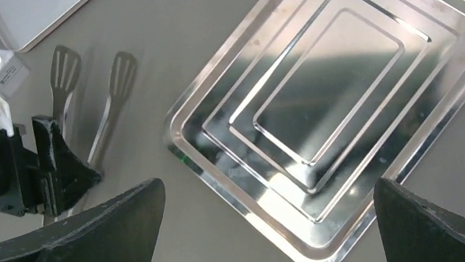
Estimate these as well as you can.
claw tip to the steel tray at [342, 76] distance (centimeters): 28.0
